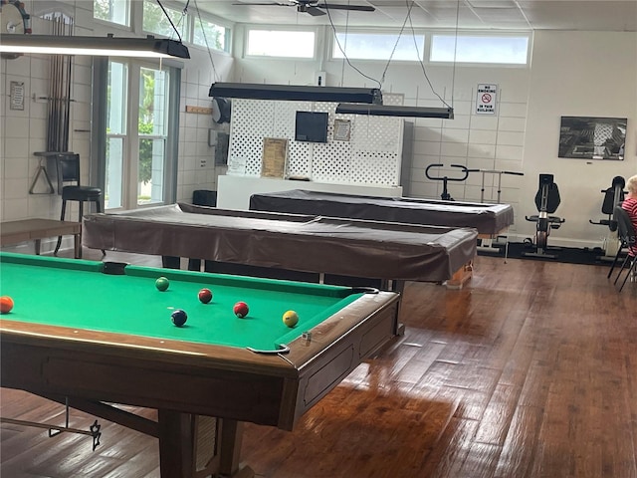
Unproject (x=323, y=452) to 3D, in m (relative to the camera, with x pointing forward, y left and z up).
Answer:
(3.48, -0.02, -0.91)

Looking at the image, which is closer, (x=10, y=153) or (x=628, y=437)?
(x=628, y=437)

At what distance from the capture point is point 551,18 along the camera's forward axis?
9.57 metres

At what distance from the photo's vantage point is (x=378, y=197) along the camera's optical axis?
27.9 feet

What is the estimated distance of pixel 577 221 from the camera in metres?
10.8

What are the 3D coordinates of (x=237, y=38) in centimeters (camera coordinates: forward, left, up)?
(1179, 118, 291)

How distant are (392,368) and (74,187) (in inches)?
170

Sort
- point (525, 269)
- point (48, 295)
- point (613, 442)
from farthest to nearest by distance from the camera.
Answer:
point (525, 269) > point (613, 442) > point (48, 295)

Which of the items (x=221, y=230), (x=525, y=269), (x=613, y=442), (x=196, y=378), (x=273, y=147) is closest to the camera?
(x=196, y=378)

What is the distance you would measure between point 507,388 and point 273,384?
263 centimetres

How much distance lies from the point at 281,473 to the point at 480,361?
7.23 ft

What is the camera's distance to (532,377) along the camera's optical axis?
15.7 ft

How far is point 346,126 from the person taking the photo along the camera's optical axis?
10500 millimetres

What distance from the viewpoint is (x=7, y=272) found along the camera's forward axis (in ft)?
11.6

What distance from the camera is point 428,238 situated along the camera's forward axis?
5.19 metres

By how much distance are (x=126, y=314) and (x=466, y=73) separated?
8858 millimetres

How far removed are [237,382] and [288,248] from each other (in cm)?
274

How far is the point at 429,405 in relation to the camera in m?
4.17

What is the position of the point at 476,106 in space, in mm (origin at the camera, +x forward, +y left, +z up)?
(10938, -2121, 1786)

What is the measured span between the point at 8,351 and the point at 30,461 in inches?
37.6

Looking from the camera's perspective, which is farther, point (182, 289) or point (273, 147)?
point (273, 147)

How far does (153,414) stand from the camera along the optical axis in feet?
12.7
